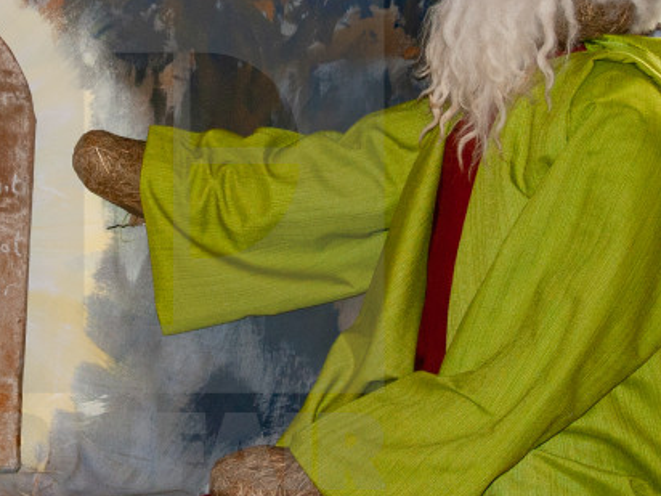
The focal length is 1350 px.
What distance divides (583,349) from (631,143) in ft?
1.06

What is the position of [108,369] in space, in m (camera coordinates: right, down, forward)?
(-0.44, 0.24, 2.68)

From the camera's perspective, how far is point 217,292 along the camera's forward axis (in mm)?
2571

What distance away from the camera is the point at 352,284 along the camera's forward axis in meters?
2.61

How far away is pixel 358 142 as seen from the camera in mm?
2561

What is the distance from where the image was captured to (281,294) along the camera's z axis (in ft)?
8.53

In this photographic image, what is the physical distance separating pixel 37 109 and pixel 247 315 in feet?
1.90

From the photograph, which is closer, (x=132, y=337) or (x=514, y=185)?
(x=514, y=185)

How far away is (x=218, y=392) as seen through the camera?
2.74m

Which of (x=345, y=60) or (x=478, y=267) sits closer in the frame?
(x=478, y=267)

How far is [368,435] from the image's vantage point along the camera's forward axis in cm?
212

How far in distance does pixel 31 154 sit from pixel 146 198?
10.9 inches

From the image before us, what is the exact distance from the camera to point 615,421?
2254mm

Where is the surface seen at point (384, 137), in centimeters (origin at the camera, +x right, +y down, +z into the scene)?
(10, -21, 255)

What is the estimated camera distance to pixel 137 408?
2.69 meters

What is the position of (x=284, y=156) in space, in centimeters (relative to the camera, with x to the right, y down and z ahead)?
(-9, -17, 256)

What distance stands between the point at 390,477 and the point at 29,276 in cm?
91

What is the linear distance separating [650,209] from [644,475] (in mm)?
454

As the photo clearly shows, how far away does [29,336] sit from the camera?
2639 millimetres

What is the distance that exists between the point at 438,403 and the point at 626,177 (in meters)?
0.45

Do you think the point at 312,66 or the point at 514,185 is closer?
the point at 514,185
